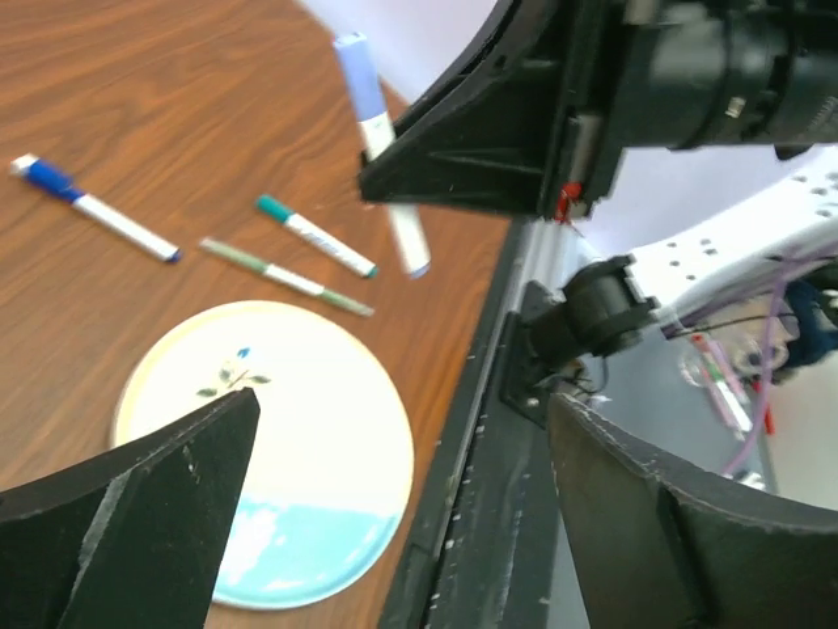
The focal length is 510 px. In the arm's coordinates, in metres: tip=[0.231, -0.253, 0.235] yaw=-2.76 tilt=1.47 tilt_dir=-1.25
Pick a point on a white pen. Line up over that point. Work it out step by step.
White pen: pixel (28, 167)
Where the gripper would land: (195, 541)
Error right in the picture ≈ -0.162 m
Error up in the picture ≈ 0.205 m
Picture right, in the arm's axes = (cos(yaw), sin(yaw)) = (cos(-2.76), sin(-2.76)) = (-0.928, -0.372)
Picture up, in the arm's axes = (-sin(yaw), cos(yaw)) = (0.372, -0.928)
Move = error right * picture right + error up * picture up = -0.162 * (-0.928, -0.372) + 0.205 * (0.372, -0.928) = (0.227, -0.130) m
Target = tip + move = (0.231, -0.253) + (0.227, -0.130) = (0.458, -0.383) m
Length of the move = sqrt(0.227^2 + (-0.130)^2) = 0.262 m
Lined up to begin with (within 0.02 m)? 0.262 >= 0.02, so no
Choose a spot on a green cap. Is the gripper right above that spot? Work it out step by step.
Green cap: pixel (266, 203)
Where the gripper would land: (195, 541)
Error right in the picture ≈ -0.010 m (as if seen from straight overhead; perspective puts the point's pixel right of the landing spot)
Error up in the picture ≈ 0.272 m
Picture right, in the arm's axes = (cos(yaw), sin(yaw)) = (cos(-2.76), sin(-2.76)) = (-0.928, -0.372)
Picture up, in the arm's axes = (-sin(yaw), cos(yaw)) = (0.372, -0.928)
Move = error right * picture right + error up * picture up = -0.010 * (-0.928, -0.372) + 0.272 * (0.372, -0.928) = (0.110, -0.249) m
Target = tip + move = (0.231, -0.253) + (0.110, -0.249) = (0.341, -0.502) m
Length of the move = sqrt(0.110^2 + (-0.249)^2) = 0.272 m
Lined up (within 0.02 m)? 0.272 >= 0.02, so no
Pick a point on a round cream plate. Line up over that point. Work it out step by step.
Round cream plate: pixel (330, 472)
Where the gripper would land: (195, 541)
Error right in the picture ≈ 0.080 m
Error up in the picture ≈ 0.055 m
Picture right, in the arm's axes = (cos(yaw), sin(yaw)) = (cos(-2.76), sin(-2.76)) = (-0.928, -0.372)
Picture up, in the arm's axes = (-sin(yaw), cos(yaw)) = (0.372, -0.928)
Move = error right * picture right + error up * picture up = 0.080 * (-0.928, -0.372) + 0.055 * (0.372, -0.928) = (-0.054, -0.081) m
Target = tip + move = (0.231, -0.253) + (-0.054, -0.081) = (0.177, -0.334) m
Length of the move = sqrt((-0.054)^2 + (-0.081)^2) = 0.097 m
Lined up to begin with (within 0.02 m)? 0.097 >= 0.02, so no
